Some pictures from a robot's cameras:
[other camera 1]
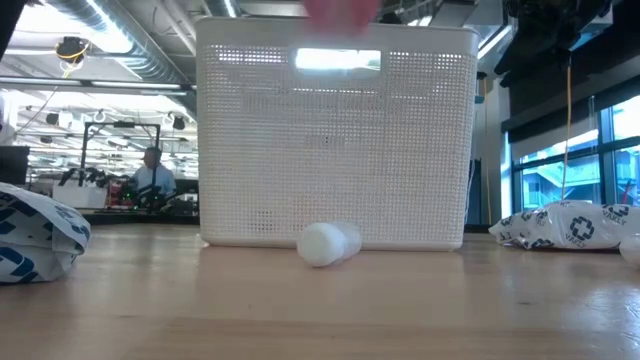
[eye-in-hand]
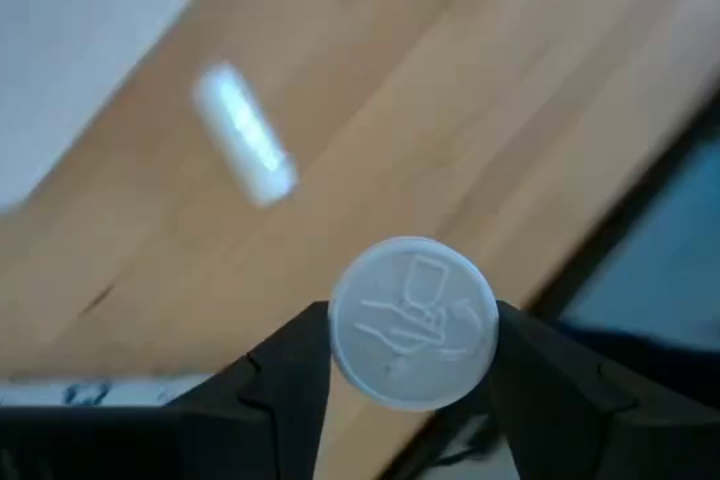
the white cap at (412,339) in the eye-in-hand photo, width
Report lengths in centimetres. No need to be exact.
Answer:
Measured across, the white cap at (412,339) in the eye-in-hand photo comes to 4 cm.
